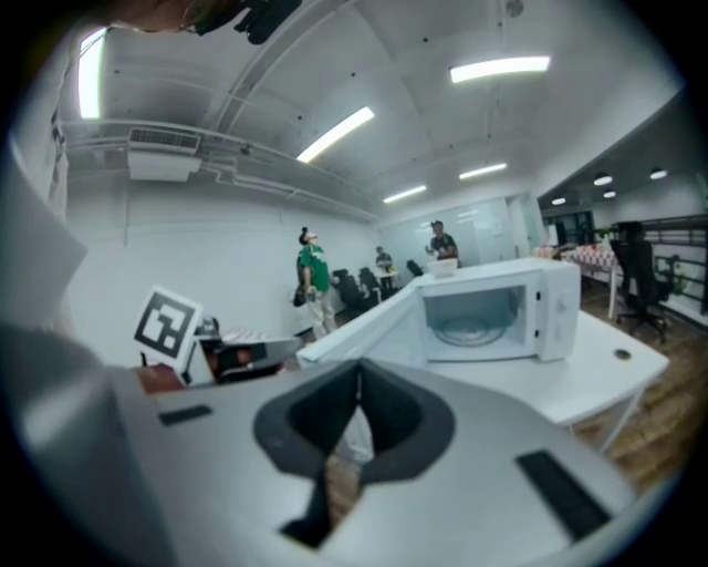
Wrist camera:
So which is further, point [287, 263] or point [368, 162]? Point [368, 162]
So which is further, point [433, 147] or point [263, 136]? Point [433, 147]
So which is further, point [314, 409] or point [284, 310]? Point [284, 310]
What's the camera's distance to point [221, 277] (meters)? A rough figure will do. 2.2 m
